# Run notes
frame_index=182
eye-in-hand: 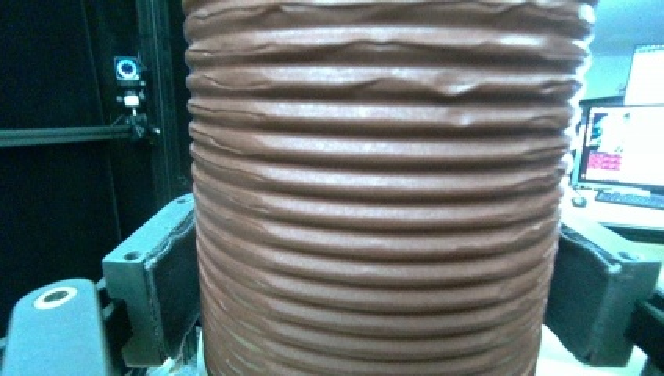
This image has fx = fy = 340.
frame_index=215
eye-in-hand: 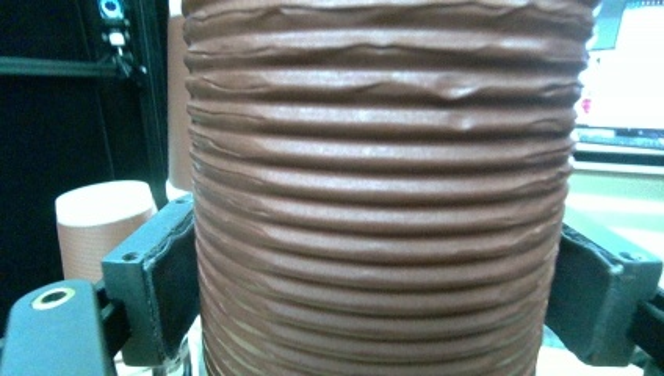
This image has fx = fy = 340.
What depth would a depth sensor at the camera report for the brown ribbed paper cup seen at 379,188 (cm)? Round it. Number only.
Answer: 5
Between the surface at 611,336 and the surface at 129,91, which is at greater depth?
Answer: surface at 129,91
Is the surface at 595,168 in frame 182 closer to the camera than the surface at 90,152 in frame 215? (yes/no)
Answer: No.
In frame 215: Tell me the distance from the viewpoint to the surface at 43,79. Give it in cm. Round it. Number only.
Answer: 102
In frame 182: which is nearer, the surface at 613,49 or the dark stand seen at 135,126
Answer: dark stand seen at 135,126
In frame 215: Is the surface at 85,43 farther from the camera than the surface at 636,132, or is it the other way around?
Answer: surface at 636,132
